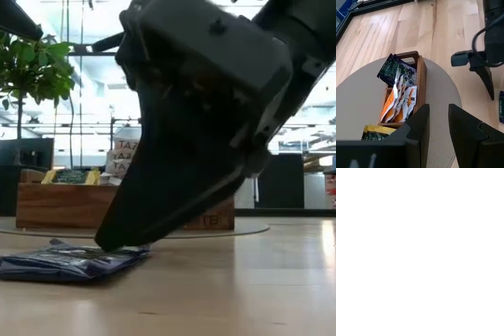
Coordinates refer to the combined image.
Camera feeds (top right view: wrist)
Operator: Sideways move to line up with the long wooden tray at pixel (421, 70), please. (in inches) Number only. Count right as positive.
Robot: -0.8
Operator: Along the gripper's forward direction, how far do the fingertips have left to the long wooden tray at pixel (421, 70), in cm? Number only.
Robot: 22.5
